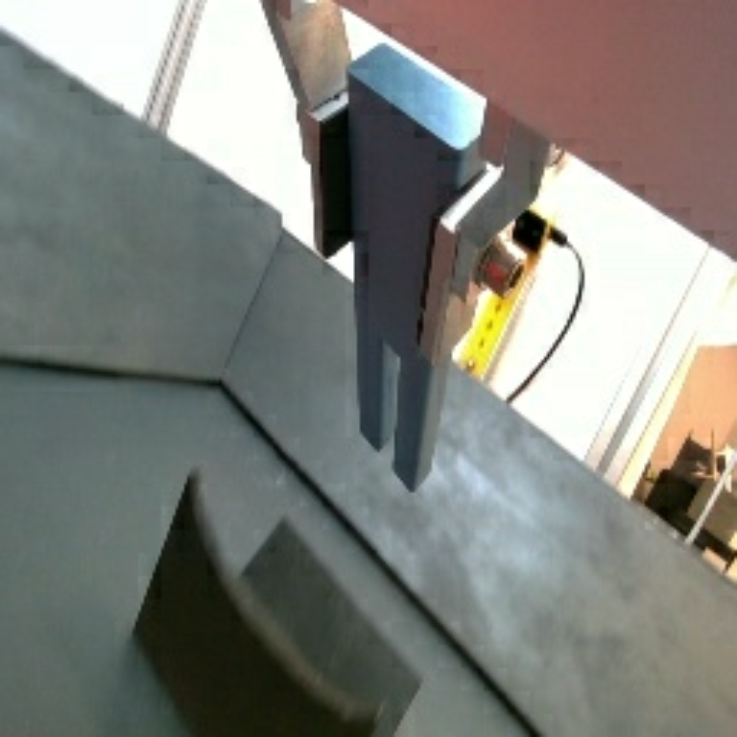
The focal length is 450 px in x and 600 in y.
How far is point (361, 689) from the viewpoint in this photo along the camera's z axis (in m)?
0.26

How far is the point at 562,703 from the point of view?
0.35 m

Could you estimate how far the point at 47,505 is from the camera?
0.860ft

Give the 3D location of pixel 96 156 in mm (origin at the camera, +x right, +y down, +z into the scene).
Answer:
(-245, -150, 416)

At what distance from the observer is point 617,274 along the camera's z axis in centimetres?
54.4

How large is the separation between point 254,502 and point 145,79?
76.7cm

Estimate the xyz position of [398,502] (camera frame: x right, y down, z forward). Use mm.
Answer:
(38, 95, 438)

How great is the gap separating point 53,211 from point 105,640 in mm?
285

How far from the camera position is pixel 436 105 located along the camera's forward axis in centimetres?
11.5

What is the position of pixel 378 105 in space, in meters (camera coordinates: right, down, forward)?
(0.005, -0.053, 0.119)

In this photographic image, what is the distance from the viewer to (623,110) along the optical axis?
0.06 m

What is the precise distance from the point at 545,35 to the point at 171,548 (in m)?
0.22

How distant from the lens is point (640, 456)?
511mm

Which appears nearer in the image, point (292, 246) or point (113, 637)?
point (113, 637)

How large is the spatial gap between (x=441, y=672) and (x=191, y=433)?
0.865 ft

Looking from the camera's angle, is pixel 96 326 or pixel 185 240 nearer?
pixel 96 326

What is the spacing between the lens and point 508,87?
74 mm

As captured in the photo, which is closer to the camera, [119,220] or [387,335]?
[387,335]

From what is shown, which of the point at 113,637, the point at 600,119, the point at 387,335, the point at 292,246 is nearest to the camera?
the point at 600,119

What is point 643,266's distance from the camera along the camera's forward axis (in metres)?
0.53

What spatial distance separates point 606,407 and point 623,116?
54.5 cm

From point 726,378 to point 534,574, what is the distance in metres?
4.62

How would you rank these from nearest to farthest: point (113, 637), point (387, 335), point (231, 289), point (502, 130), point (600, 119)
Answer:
point (600, 119) < point (502, 130) < point (387, 335) < point (113, 637) < point (231, 289)
